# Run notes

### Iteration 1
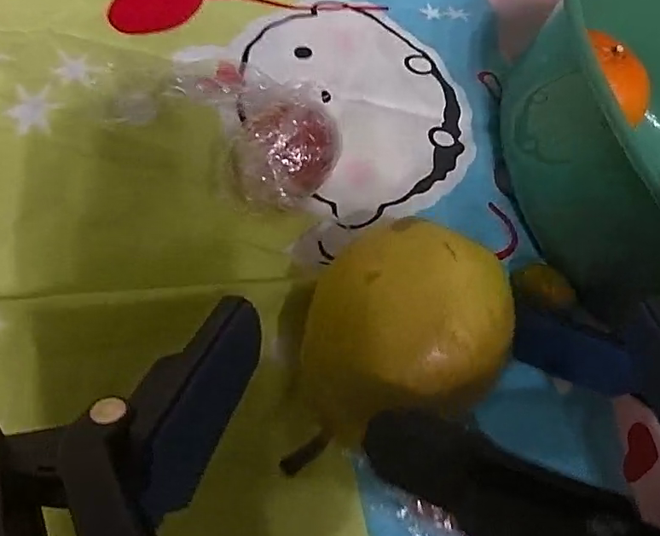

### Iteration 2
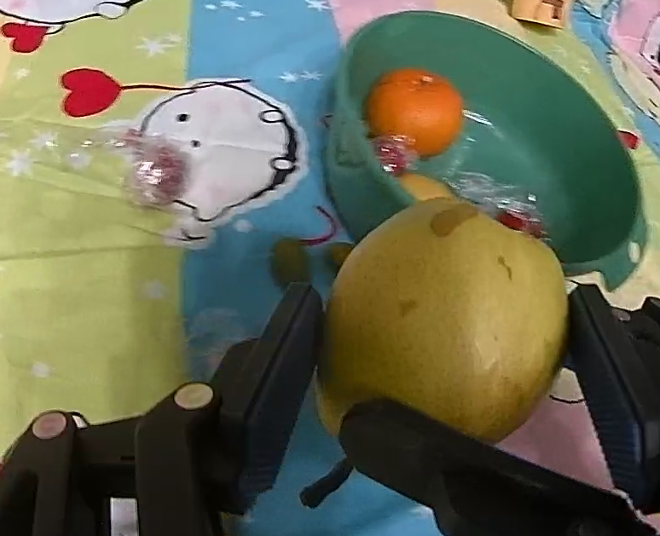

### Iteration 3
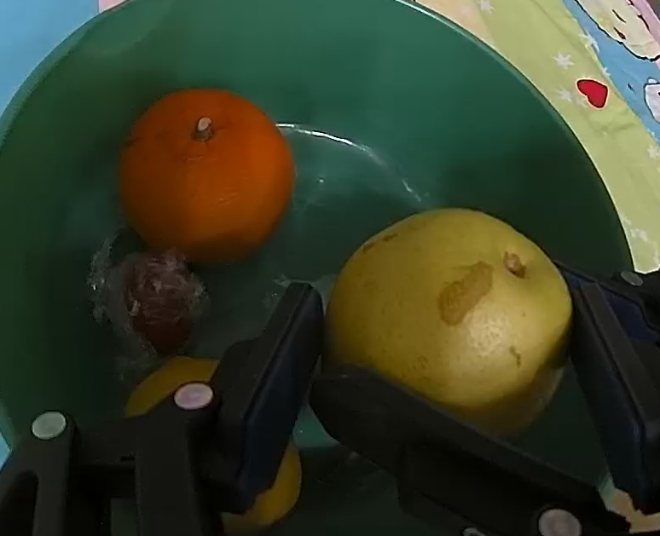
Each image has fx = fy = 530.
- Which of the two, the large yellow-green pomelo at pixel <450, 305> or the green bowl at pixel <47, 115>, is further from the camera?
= green bowl
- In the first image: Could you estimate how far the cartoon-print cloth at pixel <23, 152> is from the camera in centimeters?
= 13.2
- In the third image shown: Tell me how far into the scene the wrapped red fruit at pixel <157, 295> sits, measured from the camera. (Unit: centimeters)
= 16.4
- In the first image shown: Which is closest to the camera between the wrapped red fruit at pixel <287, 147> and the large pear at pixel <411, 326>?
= large pear
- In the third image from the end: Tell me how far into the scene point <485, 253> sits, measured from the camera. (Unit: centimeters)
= 13.3
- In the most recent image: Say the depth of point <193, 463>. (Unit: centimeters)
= 7.3
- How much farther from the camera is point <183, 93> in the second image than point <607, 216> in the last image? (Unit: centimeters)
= 14.0
